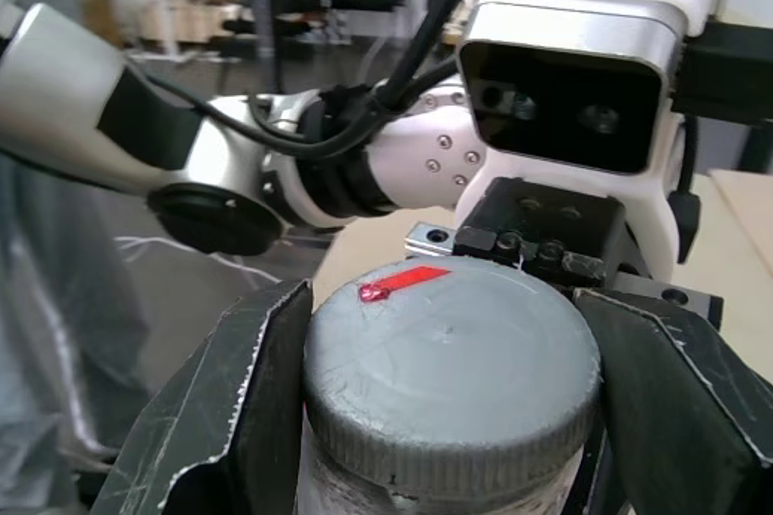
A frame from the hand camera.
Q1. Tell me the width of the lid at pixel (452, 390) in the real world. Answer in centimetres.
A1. roughly 4.1 centimetres

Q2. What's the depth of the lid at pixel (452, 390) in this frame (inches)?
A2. Roughly 3.2 inches.

